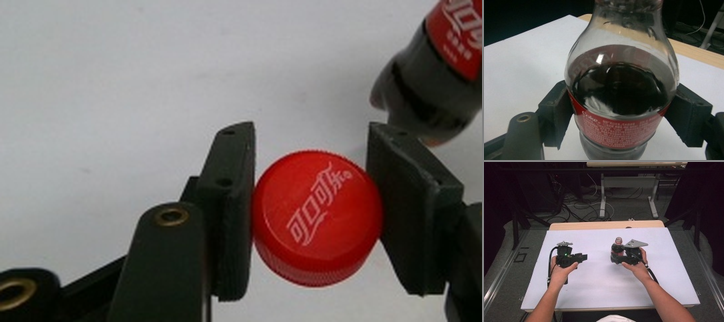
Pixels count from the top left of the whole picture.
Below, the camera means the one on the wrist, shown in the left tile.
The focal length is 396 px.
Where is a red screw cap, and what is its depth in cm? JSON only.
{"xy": [317, 215], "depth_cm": 9.0}
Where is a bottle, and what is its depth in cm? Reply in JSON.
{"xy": [463, 35], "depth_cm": 19.3}
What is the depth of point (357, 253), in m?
0.088
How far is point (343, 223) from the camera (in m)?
0.090
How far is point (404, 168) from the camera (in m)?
0.088
